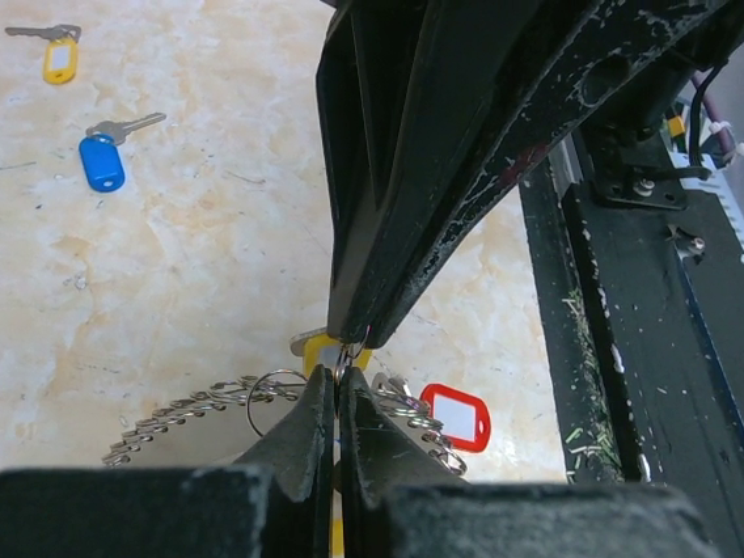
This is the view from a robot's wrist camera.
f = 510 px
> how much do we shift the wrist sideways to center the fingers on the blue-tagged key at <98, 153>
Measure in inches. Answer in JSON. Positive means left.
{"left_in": 6.0}
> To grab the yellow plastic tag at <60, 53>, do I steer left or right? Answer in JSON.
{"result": "left"}
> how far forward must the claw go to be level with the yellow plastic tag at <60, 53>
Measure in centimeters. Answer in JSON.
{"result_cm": 30.6}
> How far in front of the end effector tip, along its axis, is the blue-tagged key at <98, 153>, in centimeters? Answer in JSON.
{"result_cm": 20.1}
